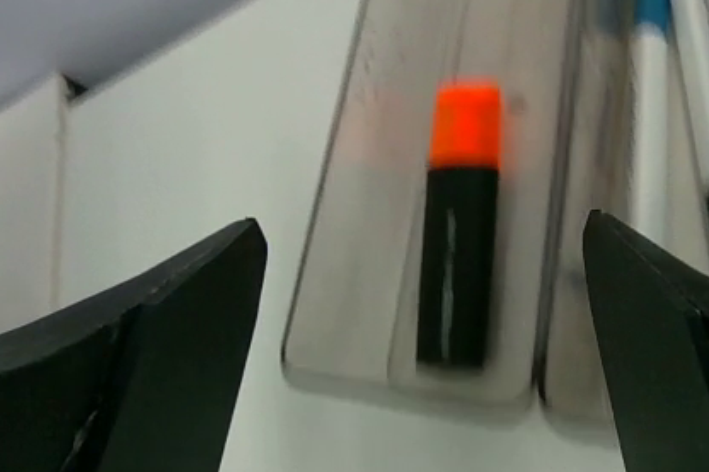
(1) Give me the depth of the white pen at pixel (x=691, y=2). Reply in plain English.
Solution: The white pen at pixel (x=691, y=2) has a depth from the camera of 24.0cm.
(2) Test item: indicate whether the white pen at pixel (x=691, y=2) is located left or right of the gripper. Reply in plain English.
Solution: Horizontally, the white pen at pixel (x=691, y=2) is offset from the gripper to the right.
